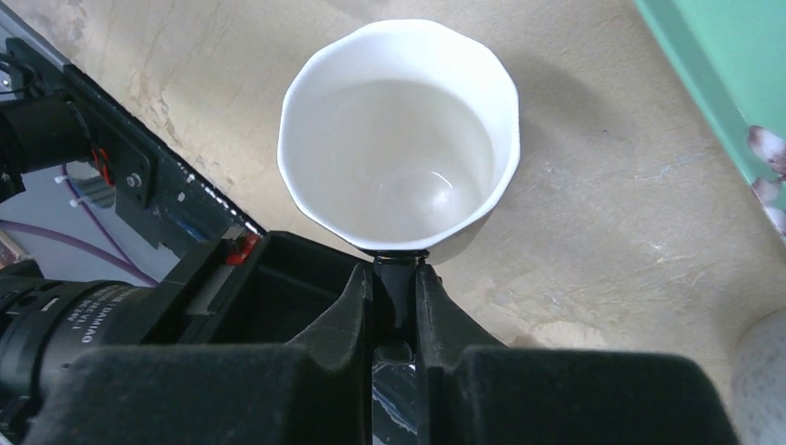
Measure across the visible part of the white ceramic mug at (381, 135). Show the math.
Actual size: about 8.1 cm
Edges: (278, 135), (519, 135)
Size in pixels = 519 - 278 = 241 px
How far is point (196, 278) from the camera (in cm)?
15.0
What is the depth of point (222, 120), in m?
0.316
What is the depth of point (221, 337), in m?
0.137
